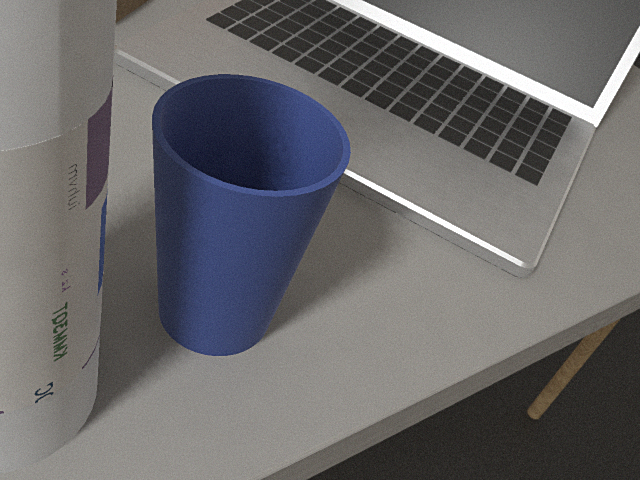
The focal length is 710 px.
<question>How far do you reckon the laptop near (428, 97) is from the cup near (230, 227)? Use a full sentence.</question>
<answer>Taking depth into account, the laptop near (428, 97) and the cup near (230, 227) are 29.7 centimetres apart.</answer>
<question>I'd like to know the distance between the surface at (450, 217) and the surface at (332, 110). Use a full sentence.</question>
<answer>Going straight from the surface at (450, 217) to the surface at (332, 110) covers 11.3 centimetres.</answer>
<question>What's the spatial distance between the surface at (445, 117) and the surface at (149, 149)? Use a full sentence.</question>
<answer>Going straight from the surface at (445, 117) to the surface at (149, 149) covers 20.8 centimetres.</answer>
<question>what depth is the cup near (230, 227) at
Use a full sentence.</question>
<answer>Seen from the camera, the cup near (230, 227) lies at a depth of 25.7 centimetres.</answer>
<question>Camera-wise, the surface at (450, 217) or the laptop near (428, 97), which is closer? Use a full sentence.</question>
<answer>Between the laptop near (428, 97) and the surface at (450, 217), the nearer to the camera turns out to be the surface at (450, 217).</answer>
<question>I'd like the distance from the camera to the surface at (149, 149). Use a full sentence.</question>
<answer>The surface at (149, 149) has a depth from the camera of 41.7 centimetres.</answer>
